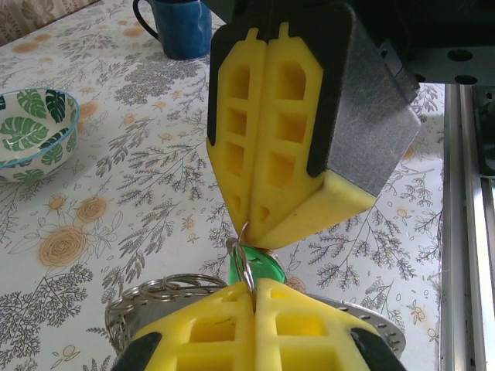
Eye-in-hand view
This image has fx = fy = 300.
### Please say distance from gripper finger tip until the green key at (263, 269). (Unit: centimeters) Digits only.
0.9

